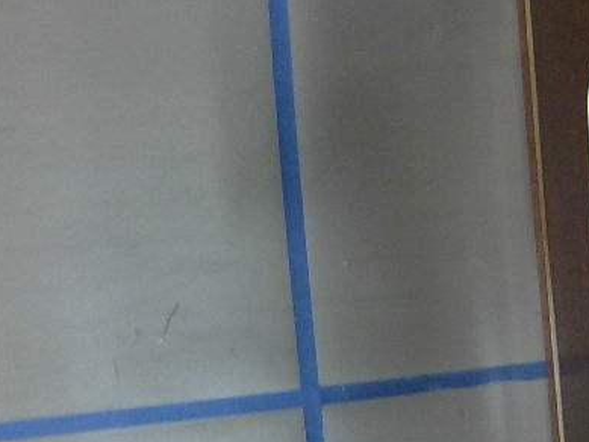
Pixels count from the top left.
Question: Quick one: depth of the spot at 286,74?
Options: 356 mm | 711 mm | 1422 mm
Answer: 356 mm

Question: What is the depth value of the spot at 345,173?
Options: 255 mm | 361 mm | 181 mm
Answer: 361 mm

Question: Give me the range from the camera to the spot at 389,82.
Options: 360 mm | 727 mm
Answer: 360 mm

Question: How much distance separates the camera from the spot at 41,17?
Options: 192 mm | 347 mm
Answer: 347 mm

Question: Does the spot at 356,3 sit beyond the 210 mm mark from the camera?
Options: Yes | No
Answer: Yes

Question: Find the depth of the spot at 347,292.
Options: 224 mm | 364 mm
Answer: 364 mm

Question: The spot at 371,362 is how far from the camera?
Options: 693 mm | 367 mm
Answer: 367 mm

